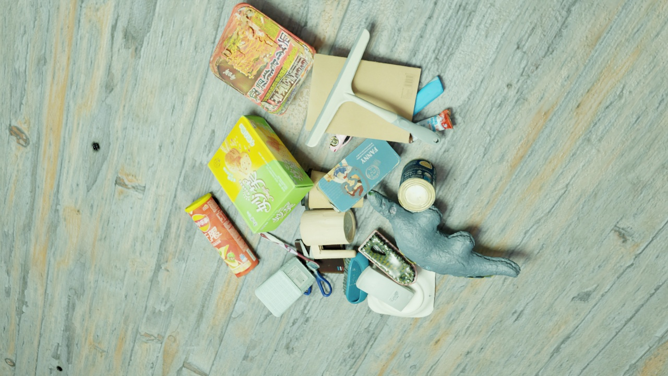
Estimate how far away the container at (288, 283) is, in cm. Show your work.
Edge pixels: (264, 305), (307, 267)
True span across the view ≈ 13.8 cm
Apparent span = √((307 − 264)² + (305 − 267)²) = 57 px
Focal length ≈ 480 px
Depth = focal length × true span ÷ apparent span = 480 × 13.8 ÷ 57 = 116.2 cm
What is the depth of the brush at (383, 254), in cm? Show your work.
Edge pixels: (366, 238), (414, 281)
True span across the view ≈ 14.7 cm
Apparent span = √((414 − 366)² + (281 − 238)²) = 64 px
Depth = focal length × true span ÷ apparent span = 480 × 14.7 ÷ 64 = 110.2 cm
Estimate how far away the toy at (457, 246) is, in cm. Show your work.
Edge pixels: (370, 190), (491, 275)
True span across the view ≈ 31.9 cm
Apparent span = √((491 − 370)² + (275 − 190)²) = 148 px
Depth = focal length × true span ÷ apparent span = 480 × 31.9 ÷ 148 = 103.5 cm
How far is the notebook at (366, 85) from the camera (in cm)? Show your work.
Edge pixels: (309, 91), (414, 105)
True span across the view ≈ 20.8 cm
Apparent span = √((414 − 309)² + (105 − 91)²) = 106 px
Depth = focal length × true span ÷ apparent span = 480 × 20.8 ÷ 106 = 94.2 cm
